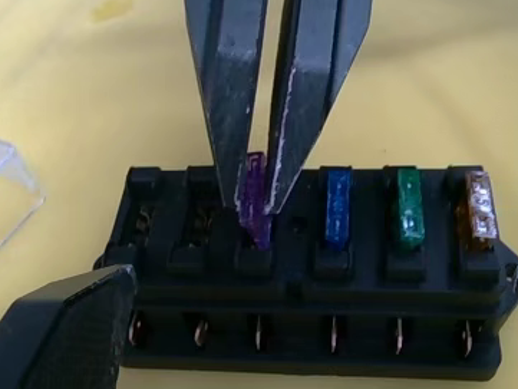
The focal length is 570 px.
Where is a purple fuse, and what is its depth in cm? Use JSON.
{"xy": [256, 221], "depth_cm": 12.7}
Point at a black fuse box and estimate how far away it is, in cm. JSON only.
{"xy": [373, 307], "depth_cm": 13.0}
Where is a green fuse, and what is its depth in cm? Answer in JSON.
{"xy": [408, 204], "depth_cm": 13.2}
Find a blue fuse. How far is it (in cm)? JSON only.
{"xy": [337, 175], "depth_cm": 13.8}
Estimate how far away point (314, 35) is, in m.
0.109
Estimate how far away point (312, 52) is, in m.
0.110
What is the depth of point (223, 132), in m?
0.114
